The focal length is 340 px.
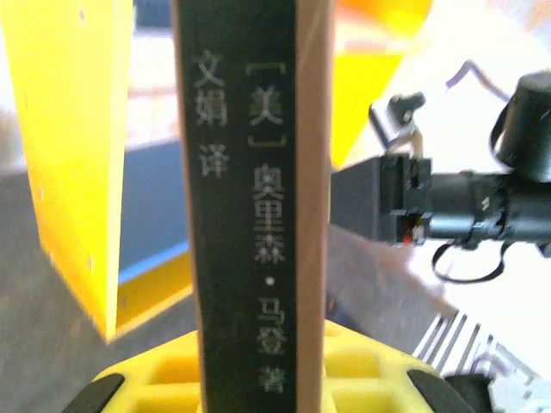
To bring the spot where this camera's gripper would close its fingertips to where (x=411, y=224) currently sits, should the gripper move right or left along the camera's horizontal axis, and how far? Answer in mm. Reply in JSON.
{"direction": "right", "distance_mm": 103}

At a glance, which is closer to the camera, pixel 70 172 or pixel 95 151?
pixel 95 151

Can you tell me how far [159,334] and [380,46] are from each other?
0.53 meters

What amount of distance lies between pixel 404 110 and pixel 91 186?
0.28 meters

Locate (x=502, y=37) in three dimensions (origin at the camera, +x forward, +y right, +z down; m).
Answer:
(0.556, 0.382, -0.281)

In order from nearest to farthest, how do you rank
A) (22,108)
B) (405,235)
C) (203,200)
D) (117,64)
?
(203,200), (117,64), (405,235), (22,108)

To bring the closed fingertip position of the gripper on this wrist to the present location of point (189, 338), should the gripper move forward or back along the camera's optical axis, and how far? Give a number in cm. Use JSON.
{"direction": "back", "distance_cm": 1.7}

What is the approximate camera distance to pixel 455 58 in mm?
603

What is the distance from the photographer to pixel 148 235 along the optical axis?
432mm

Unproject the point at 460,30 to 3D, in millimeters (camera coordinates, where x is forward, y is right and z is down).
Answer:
(585, 330, -309)

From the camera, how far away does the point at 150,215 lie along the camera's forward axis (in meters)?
0.46

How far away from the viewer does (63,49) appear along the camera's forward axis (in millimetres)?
250

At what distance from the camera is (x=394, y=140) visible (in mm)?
286

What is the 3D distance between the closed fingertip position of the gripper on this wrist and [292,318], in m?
0.05

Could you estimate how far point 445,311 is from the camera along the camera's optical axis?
72.3cm

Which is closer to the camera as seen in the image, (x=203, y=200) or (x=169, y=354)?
(x=203, y=200)

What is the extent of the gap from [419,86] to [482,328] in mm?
523

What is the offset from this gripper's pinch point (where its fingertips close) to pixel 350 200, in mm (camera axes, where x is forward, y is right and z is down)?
(158, 58, -40)

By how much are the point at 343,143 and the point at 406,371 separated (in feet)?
2.13

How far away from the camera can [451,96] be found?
62.5 centimetres

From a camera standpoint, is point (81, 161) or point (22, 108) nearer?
point (81, 161)

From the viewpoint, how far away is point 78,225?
367 millimetres

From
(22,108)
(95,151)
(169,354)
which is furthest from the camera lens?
(22,108)

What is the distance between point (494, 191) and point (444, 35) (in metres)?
0.48

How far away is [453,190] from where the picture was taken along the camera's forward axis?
10.19 inches

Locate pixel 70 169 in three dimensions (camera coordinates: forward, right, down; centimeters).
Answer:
(32.7, -19.6, -3.6)
